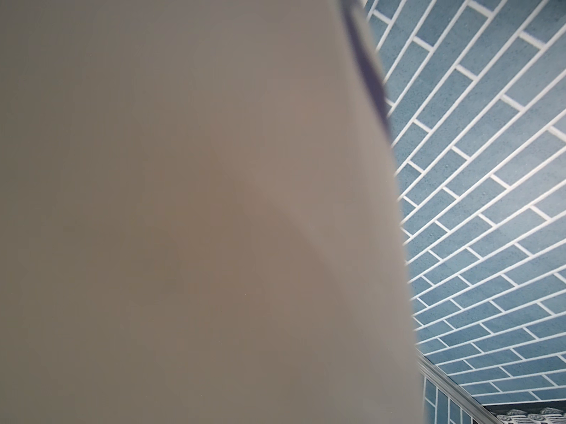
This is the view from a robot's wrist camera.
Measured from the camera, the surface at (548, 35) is 13.5in away.
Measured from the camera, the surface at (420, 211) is 21.5in away.
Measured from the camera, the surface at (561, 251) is 17.7in away.
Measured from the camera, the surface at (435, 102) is 17.4in away.
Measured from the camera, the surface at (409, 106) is 18.4in away.
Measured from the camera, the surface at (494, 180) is 17.7in away.
